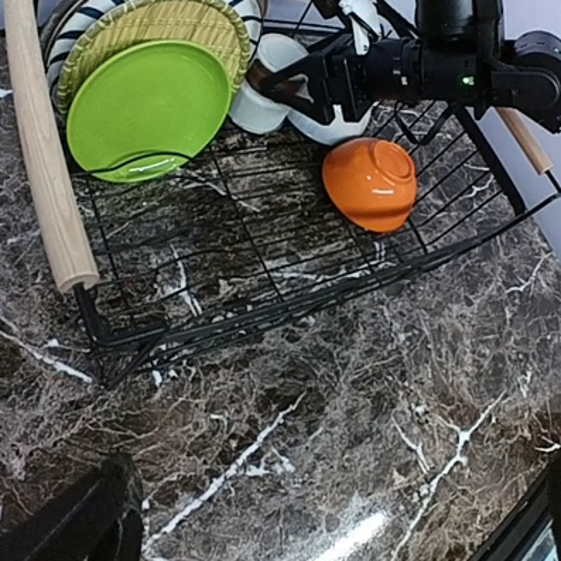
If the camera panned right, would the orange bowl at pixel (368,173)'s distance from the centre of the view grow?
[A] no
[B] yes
[A] no
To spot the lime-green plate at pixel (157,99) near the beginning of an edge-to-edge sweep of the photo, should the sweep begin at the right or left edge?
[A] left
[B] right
[A] left
